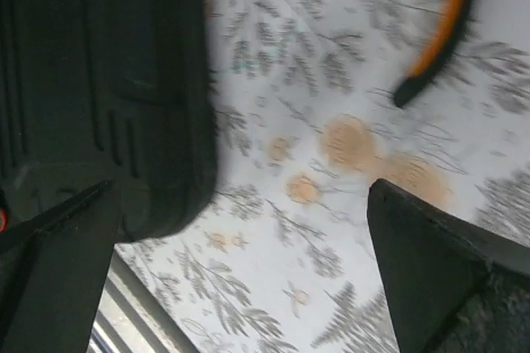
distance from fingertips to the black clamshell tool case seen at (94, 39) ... 5.3in
